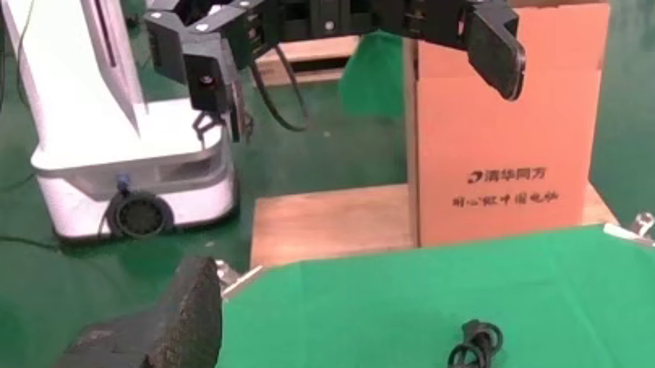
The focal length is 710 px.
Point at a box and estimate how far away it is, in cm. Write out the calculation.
Position in the image: (498, 151)
Endpoints: (408, 110), (597, 102)
Size in pixels = sqrt((597 - 408)**2 + (110 - 102)**2) = 189 px
Physical size ~ 39.9 cm
Depth = focal length * physical size / size in pixels = 710 * 39.9 / 189 = 149.9 cm
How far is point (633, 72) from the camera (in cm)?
286.4
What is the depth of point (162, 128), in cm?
213.0
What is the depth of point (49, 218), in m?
2.281
